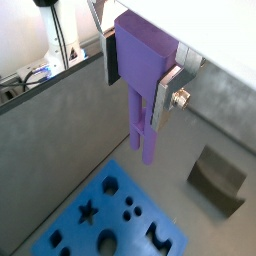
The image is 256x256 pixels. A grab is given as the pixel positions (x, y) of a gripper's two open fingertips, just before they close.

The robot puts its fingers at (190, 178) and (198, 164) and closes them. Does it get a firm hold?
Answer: No

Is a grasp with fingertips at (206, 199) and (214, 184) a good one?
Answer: Yes

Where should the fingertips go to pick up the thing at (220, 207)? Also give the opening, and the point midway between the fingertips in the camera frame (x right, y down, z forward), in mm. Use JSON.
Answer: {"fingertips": [[192, 186], [214, 179]], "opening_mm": 66, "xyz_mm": [209, 108, 413]}

